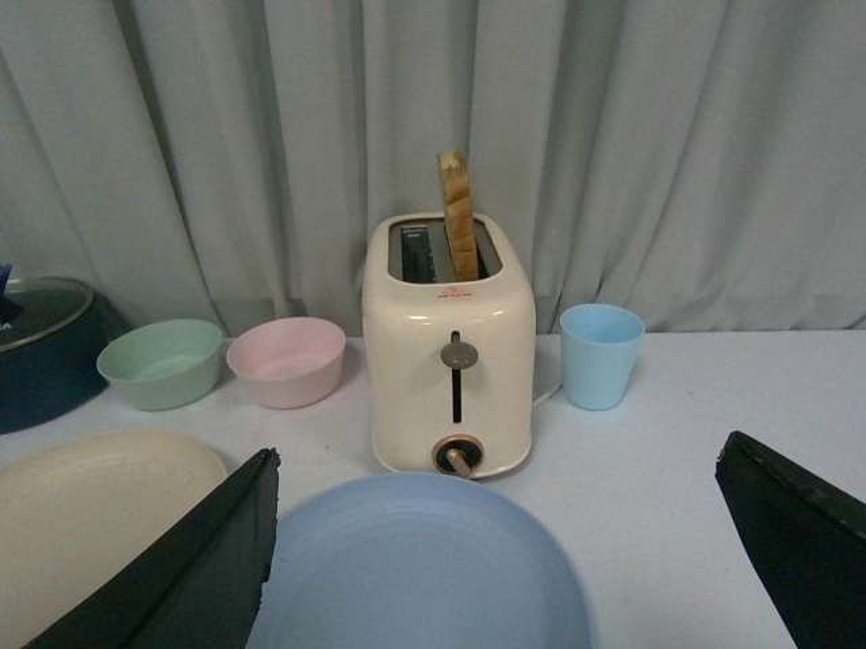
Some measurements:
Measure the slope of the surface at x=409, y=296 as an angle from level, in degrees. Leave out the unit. 4
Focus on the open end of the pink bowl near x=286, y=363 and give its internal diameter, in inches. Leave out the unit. 4
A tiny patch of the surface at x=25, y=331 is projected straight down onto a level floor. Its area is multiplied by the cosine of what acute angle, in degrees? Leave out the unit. 3
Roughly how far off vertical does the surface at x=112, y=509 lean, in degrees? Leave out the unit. 88
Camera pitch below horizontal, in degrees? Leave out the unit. 30
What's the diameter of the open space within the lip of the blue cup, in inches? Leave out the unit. 3
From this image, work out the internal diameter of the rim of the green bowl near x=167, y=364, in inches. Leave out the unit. 4
